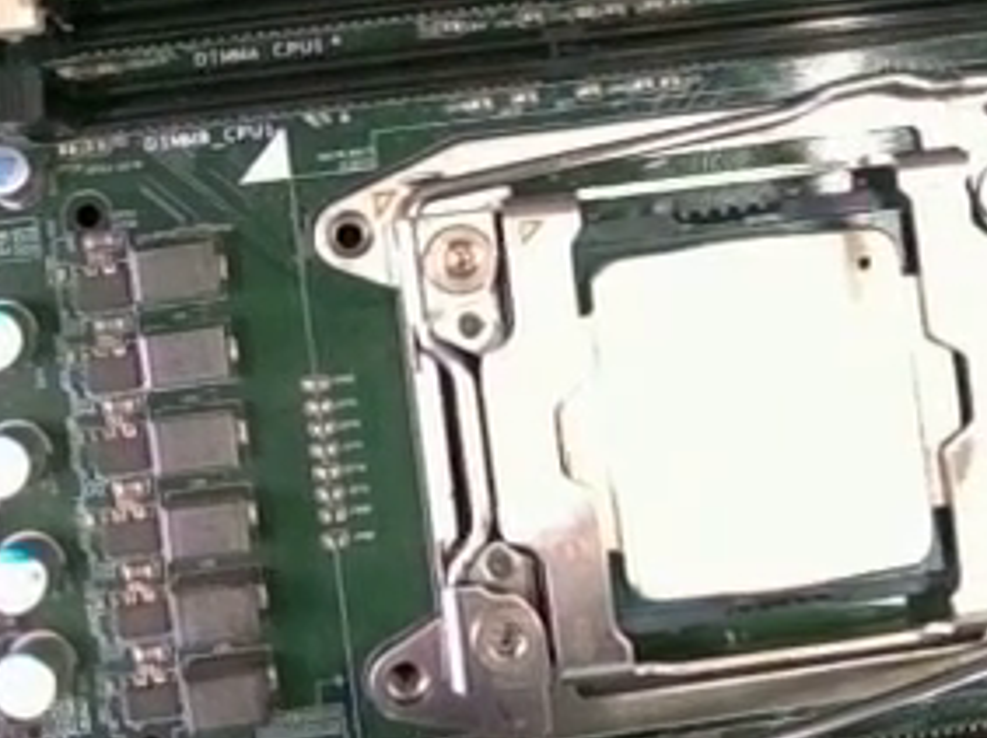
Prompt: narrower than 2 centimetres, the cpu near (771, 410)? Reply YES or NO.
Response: NO

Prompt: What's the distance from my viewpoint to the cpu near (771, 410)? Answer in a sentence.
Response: The camera is separated from the cpu near (771, 410) by 16.7 centimetres.

